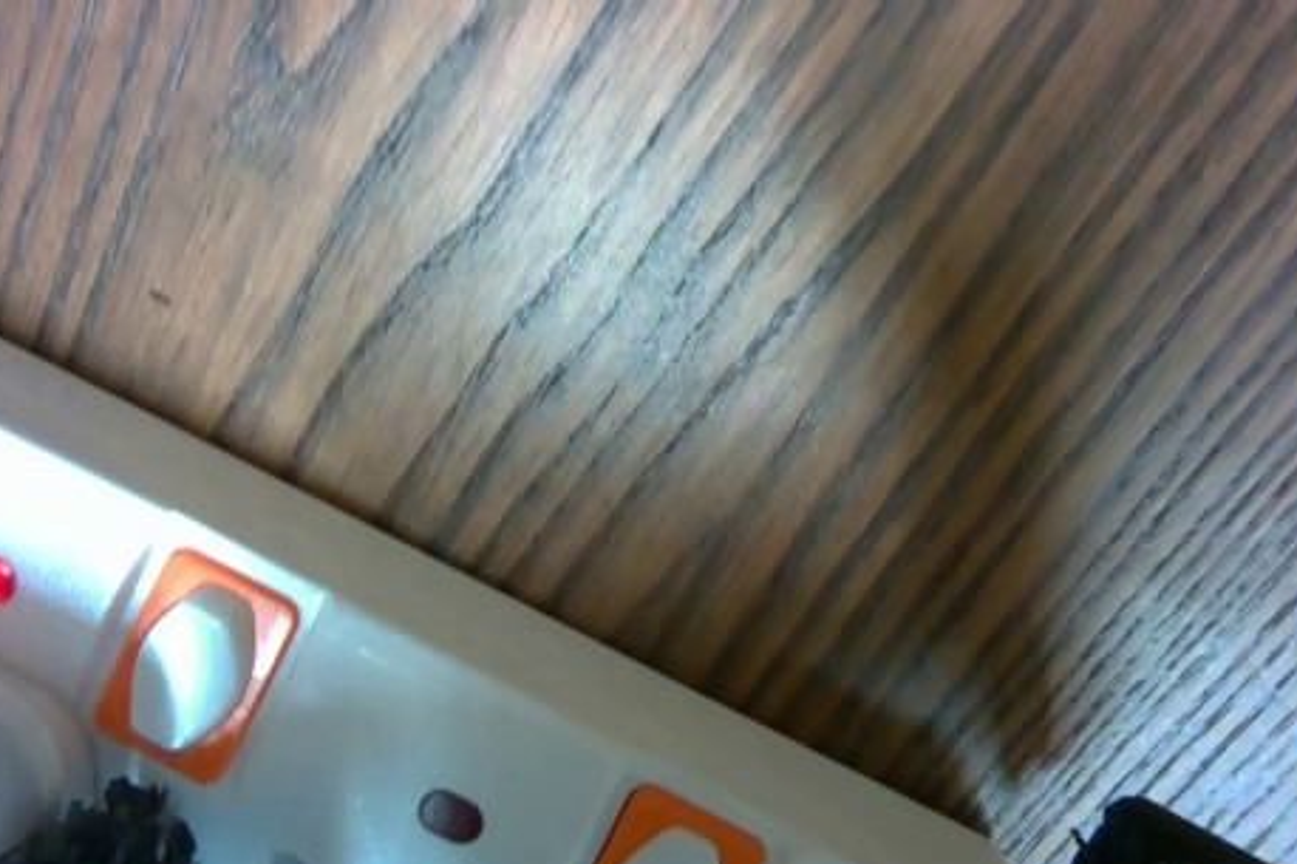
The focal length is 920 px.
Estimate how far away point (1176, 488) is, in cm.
9.6
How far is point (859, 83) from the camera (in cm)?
9.0
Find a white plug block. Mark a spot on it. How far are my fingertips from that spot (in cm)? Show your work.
Where the fingertips would meet: at (649, 842), depth ≈ 9.5 cm
White plug block: at (196, 652), depth ≈ 9.3 cm
Forward = object depth − fingertip depth = 9.3 − 9.5 = -0.2 cm
Right of the fingertips ≈ -4.6 cm
Down from the fingertips ≈ -2.0 cm
Total distance = √(forward² + right² + down²) = √((-0.2)² + (-4.6)² + (-2.0)²) = 5.0 cm
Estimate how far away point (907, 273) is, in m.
0.094
